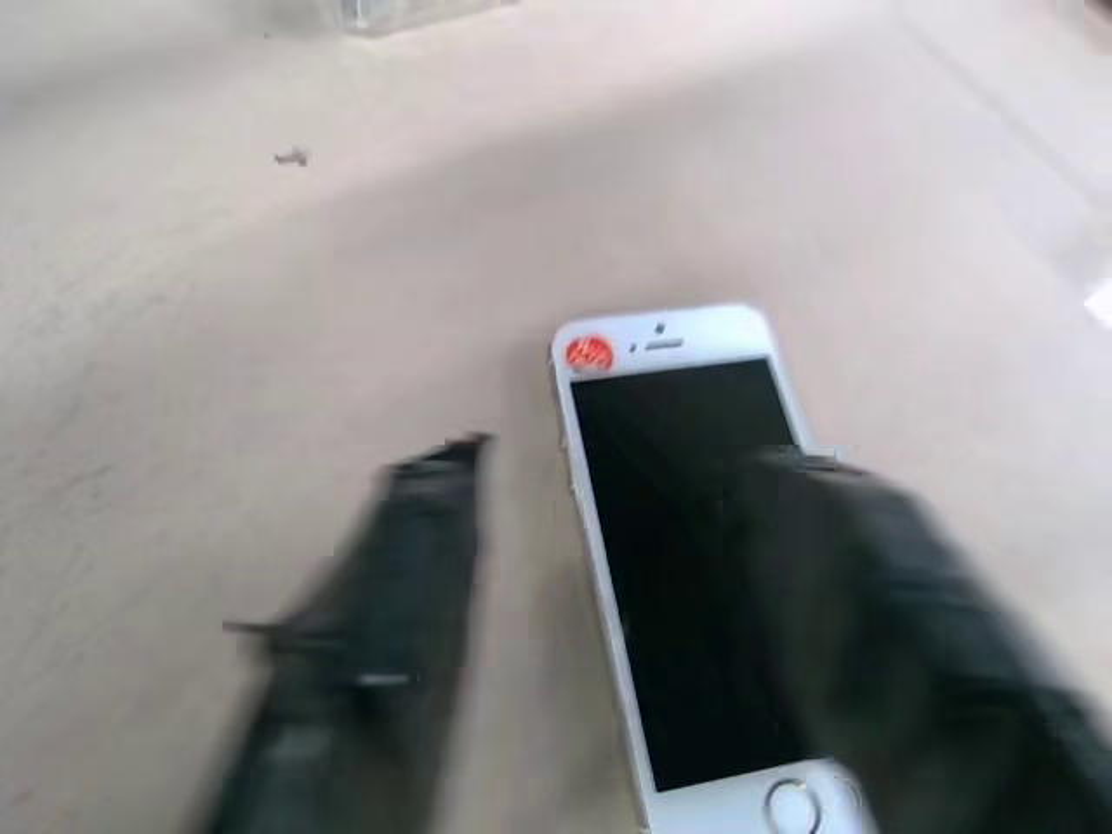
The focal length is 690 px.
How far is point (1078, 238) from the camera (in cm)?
21.6
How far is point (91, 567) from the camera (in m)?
0.14
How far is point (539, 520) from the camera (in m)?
0.16
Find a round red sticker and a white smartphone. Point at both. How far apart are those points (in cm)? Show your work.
Round red sticker: pixel (588, 355), depth ≈ 16.8 cm
White smartphone: pixel (666, 390), depth ≈ 16.6 cm
Difference across the image ≈ 2.1 cm
Depth difference = 16.8 − 16.6 = 0.2 cm
Total distance = √(difference across the image² + depth difference²) = √(2.1² + 0.2²) = 2.1 cm
